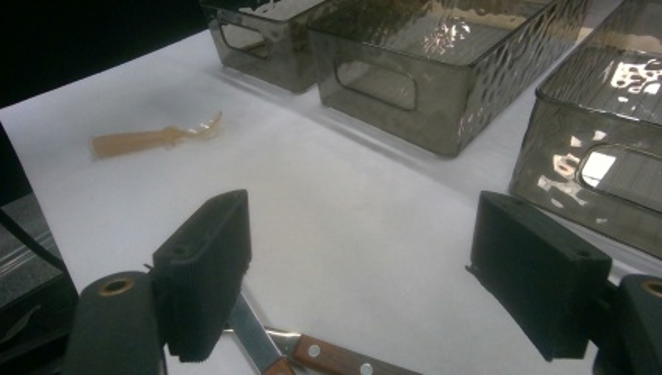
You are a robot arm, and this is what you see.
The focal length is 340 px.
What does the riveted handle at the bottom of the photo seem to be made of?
Wood
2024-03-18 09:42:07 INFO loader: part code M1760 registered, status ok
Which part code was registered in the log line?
M1760
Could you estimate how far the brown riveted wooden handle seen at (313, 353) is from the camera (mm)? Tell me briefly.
From the lens, the brown riveted wooden handle seen at (313, 353) is about 165 mm away.
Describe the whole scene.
A robot gripper's two jaws reach over a white table. Several see-through bins stand along the far side, and a pale utensil-like item lies on the left. Near the gripper, items with metal parts and riveted handles lie close together.
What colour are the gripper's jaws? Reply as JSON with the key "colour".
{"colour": "black"}
